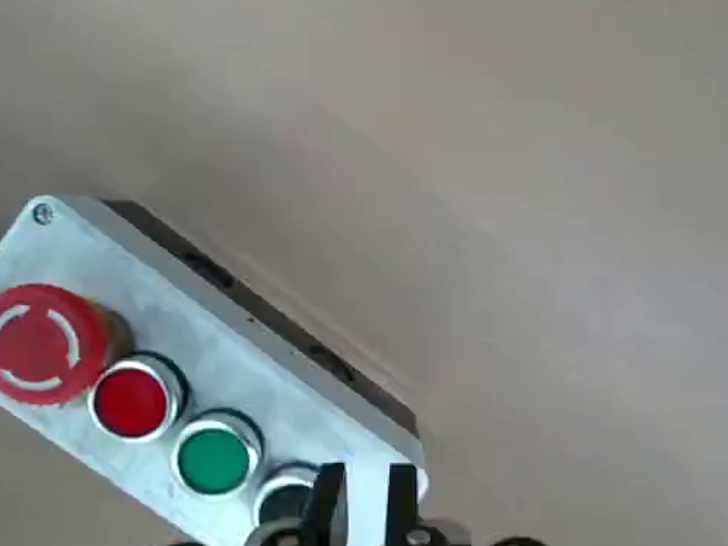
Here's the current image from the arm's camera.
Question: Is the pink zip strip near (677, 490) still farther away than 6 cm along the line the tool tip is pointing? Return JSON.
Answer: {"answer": null}

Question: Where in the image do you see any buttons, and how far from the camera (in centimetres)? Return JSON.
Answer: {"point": [132, 403], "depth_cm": 18.4}

